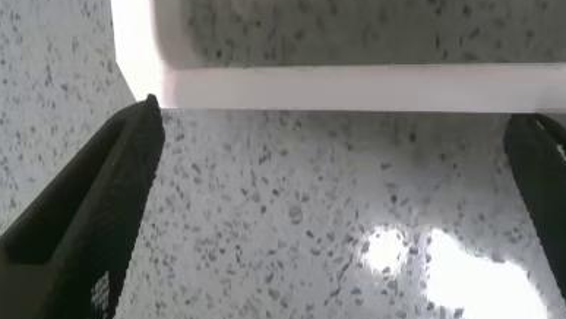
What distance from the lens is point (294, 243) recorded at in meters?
0.18

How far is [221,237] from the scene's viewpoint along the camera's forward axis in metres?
0.19

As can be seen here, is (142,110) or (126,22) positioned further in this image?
(126,22)

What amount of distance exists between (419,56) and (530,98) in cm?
4.6

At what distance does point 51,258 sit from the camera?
0.08 metres

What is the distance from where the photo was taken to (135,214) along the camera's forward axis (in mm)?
106

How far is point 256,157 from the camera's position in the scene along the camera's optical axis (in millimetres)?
180

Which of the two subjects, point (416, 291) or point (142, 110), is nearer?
point (142, 110)

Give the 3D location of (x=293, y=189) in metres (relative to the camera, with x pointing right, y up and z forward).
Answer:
(0.004, -0.011, 0.178)

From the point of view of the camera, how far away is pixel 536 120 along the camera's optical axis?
109 mm

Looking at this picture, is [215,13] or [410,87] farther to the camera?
[215,13]

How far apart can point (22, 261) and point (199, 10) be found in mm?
121

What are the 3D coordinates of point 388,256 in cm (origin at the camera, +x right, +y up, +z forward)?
(3.8, -3.5, 17.1)

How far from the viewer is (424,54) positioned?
151 mm

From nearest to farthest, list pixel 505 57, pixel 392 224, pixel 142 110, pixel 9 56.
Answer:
1. pixel 142 110
2. pixel 505 57
3. pixel 392 224
4. pixel 9 56

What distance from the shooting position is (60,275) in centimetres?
7.3

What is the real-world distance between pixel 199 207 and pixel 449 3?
0.392ft

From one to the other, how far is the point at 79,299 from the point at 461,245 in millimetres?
125

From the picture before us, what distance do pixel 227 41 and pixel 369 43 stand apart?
52 millimetres

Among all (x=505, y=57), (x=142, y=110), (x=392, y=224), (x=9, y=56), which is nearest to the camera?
(x=142, y=110)

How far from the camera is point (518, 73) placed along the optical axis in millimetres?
113

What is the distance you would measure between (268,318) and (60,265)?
13.1 centimetres

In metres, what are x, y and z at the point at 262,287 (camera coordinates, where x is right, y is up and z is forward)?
(-0.008, -0.051, 0.191)
